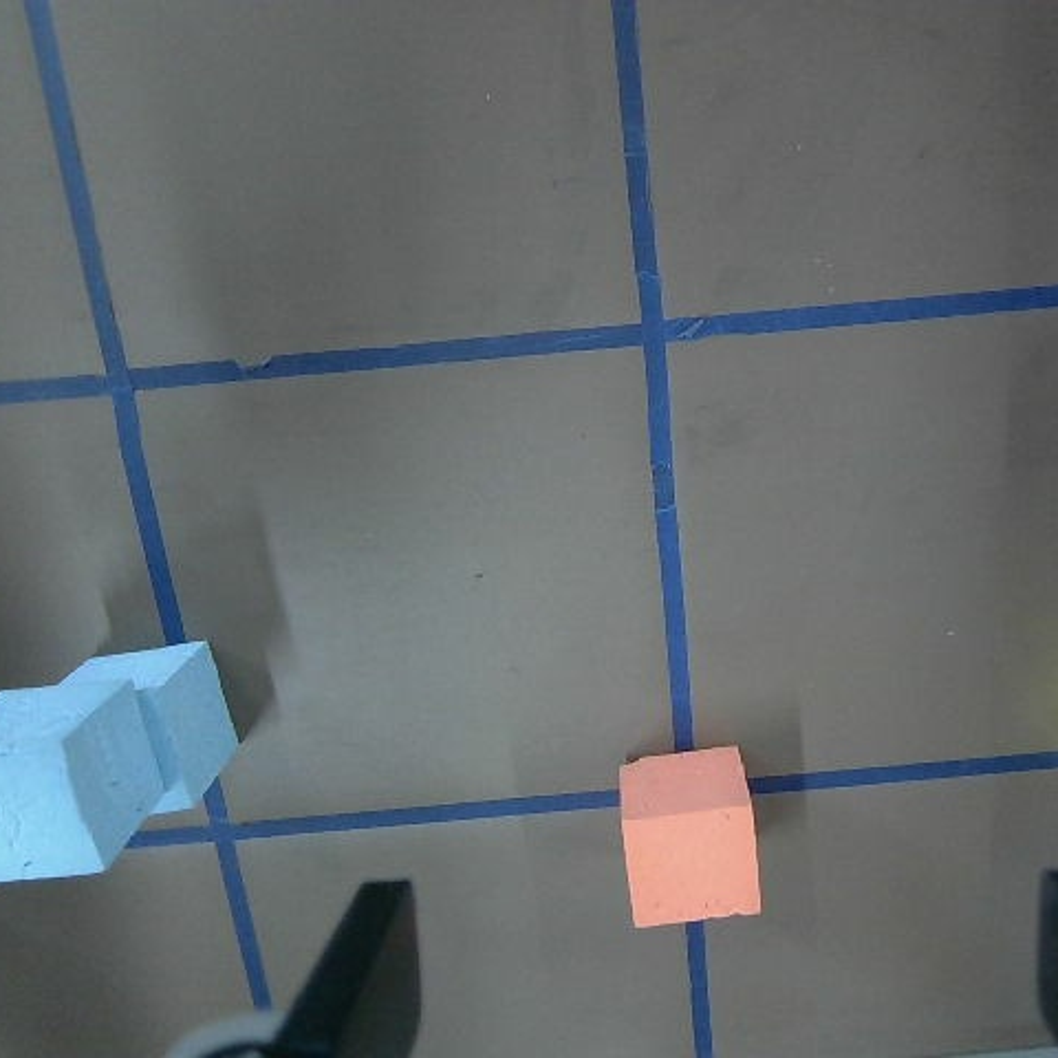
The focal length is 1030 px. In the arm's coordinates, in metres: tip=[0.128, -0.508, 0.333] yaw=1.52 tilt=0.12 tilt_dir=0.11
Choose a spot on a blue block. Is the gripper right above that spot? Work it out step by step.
Blue block: at (173, 677)
Spot straight below the gripper: (657, 488)
Error right in the image ≈ -0.223 m
Error up in the image ≈ -0.074 m
Image right, in the arm's axes = (cos(yaw), sin(yaw)) = (cos(1.52), sin(1.52)) = (0.051, 0.999)
Image up, in the arm's axes = (-sin(yaw), cos(yaw)) = (-0.999, 0.051)
Move = error right · image right + error up · image up = -0.223 · (0.051, 0.999) + (-0.074) · (-0.999, 0.051) = (0.063, -0.227) m
New position = tip + move = (0.128, -0.508) + (0.063, -0.227) = (0.191, -0.735) m
Distance to move = √(0.063² + (-0.227)²) = 0.236 m
Lined up (within 0.02 m)? 0.236 ≥ 0.02, so no
